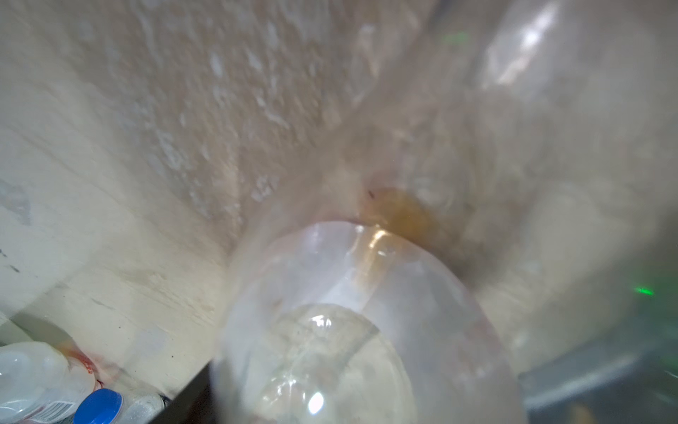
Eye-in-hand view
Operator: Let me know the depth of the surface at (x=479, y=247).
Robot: 7.2 centimeters
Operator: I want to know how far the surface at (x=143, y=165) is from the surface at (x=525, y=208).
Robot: 11.8 centimeters
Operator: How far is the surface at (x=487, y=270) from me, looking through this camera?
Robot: 7.7 centimeters
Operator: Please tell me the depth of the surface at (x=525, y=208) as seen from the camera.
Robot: 6.2 centimeters
